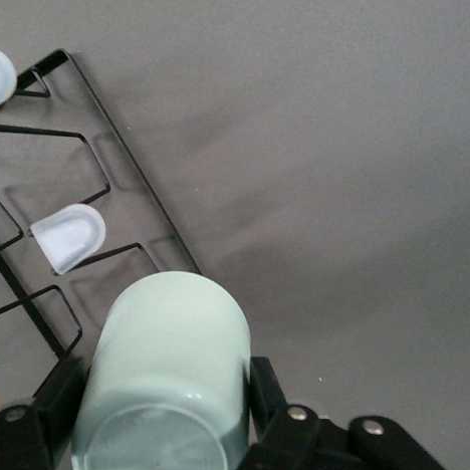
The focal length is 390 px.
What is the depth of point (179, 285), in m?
0.180
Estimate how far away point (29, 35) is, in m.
0.271
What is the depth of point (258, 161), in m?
0.285
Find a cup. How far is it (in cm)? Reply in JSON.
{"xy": [163, 417], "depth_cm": 11.9}
